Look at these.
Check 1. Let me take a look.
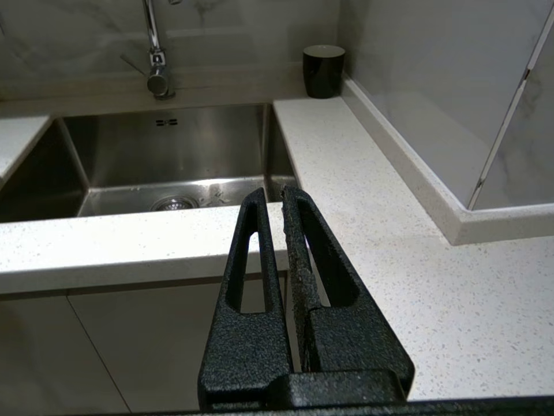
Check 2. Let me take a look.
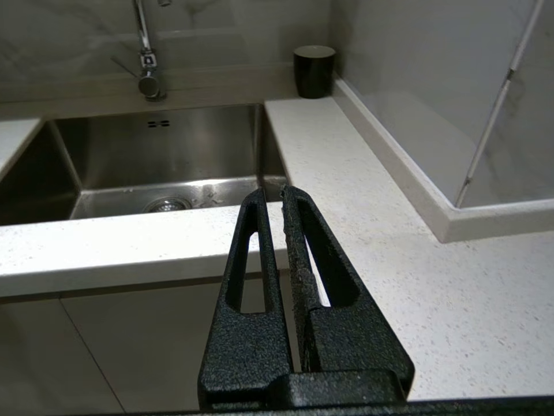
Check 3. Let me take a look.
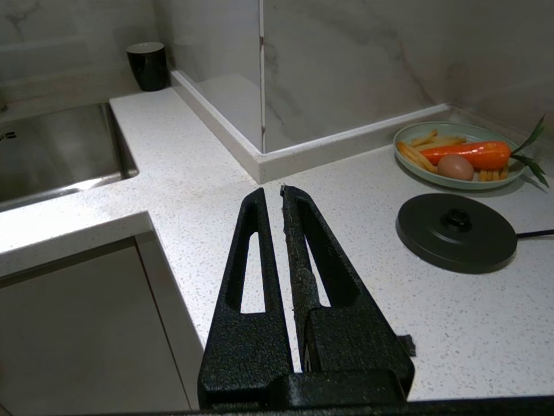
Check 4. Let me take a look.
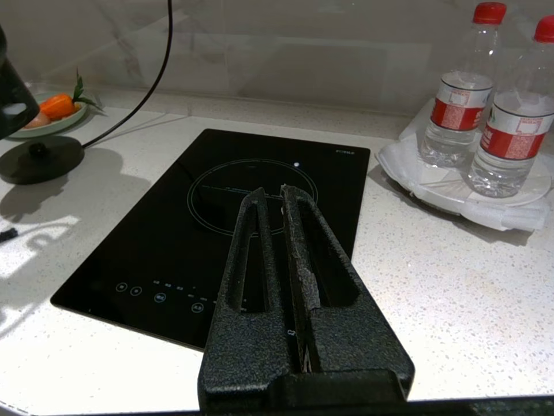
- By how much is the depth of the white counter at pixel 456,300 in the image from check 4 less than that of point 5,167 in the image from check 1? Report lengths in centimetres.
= 20.8
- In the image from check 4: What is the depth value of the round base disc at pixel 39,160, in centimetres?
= 59.0
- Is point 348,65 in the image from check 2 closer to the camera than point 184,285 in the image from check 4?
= No.
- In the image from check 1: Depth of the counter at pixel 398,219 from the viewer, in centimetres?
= 51.2
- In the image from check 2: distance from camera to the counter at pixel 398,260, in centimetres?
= 45.9
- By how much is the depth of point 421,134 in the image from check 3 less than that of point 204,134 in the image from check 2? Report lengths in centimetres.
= 19.4
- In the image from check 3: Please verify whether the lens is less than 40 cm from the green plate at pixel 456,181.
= No.
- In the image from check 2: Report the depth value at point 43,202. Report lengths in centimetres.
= 72.5
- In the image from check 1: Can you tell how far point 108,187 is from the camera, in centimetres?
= 91.1
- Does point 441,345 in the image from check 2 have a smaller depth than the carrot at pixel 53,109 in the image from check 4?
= Yes.
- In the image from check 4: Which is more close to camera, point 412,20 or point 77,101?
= point 412,20
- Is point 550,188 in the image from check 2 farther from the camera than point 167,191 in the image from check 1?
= No.
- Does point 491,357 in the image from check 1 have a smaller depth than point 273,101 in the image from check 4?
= Yes.
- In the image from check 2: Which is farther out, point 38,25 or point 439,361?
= point 38,25
